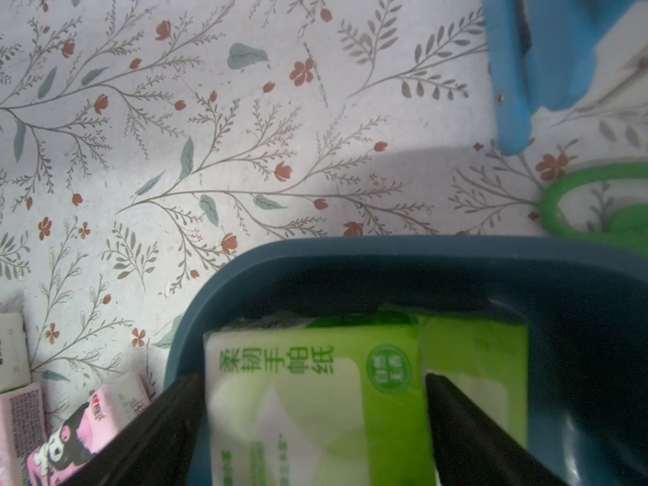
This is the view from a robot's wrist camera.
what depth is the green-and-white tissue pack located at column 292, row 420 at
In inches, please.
3.4 inches

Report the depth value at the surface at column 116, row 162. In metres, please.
0.198 metres

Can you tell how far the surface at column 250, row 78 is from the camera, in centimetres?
17.8 centimetres

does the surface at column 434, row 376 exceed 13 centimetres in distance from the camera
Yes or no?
No

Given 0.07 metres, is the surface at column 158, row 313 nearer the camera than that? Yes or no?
No

